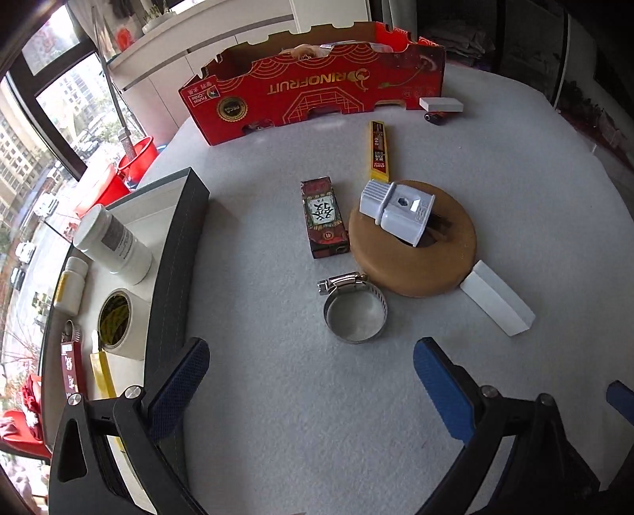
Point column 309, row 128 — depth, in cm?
About 23.0 centimetres.

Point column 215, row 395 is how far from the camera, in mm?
About 127 millimetres.

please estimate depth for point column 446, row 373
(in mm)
About 76 millimetres.

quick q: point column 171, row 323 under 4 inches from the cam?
No.

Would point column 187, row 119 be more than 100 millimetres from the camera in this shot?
Yes.

